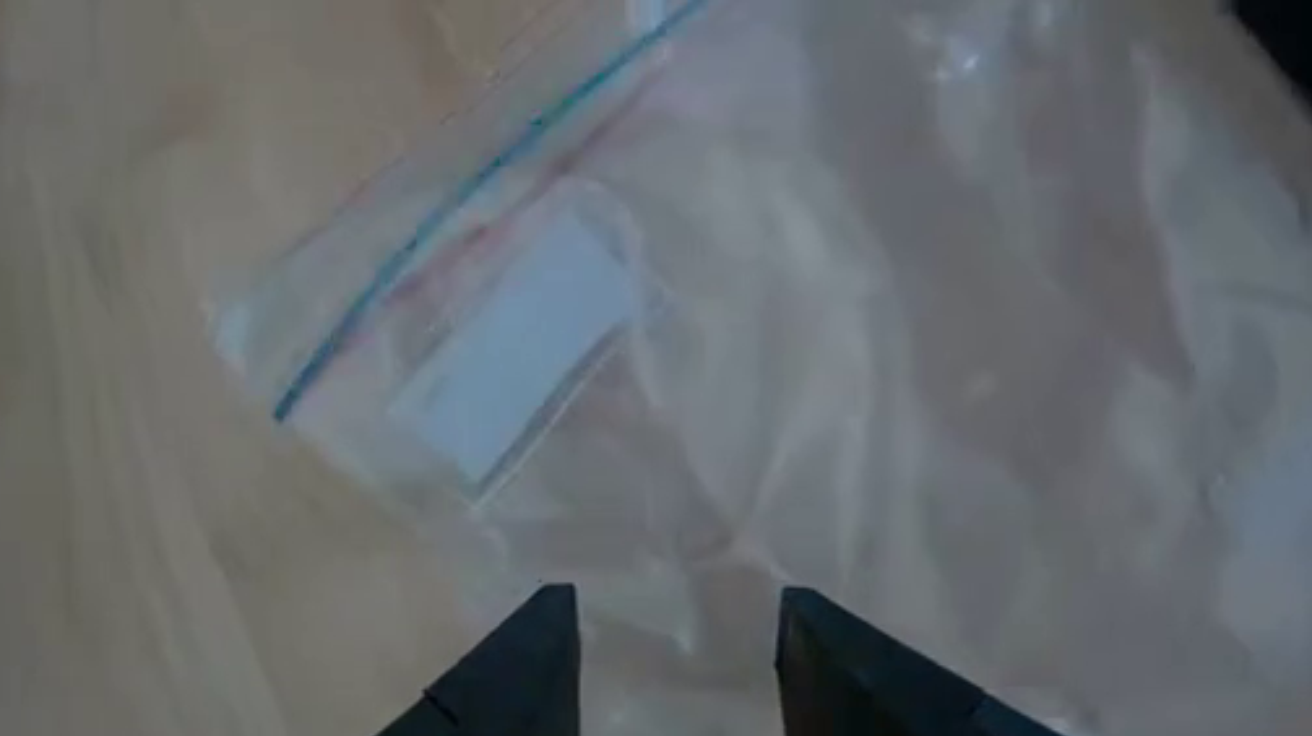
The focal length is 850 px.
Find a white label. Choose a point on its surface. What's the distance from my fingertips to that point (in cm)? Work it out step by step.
Where the fingertips would meet: pixel (673, 616), depth ≈ 10.9 cm
White label: pixel (482, 388), depth ≈ 15.7 cm
Forward = object depth - fingertip depth = 15.7 - 10.9 = 4.8 cm
Right of the fingertips ≈ -3.1 cm
Down from the fingertips ≈ -3.4 cm
Straight-line distance = √(forward² + right² + down²) = √(4.8² + (-3.1)² + (-3.4)²) = 6.6 cm
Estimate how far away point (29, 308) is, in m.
0.172
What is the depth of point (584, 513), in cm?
15.2
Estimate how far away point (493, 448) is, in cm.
15.6
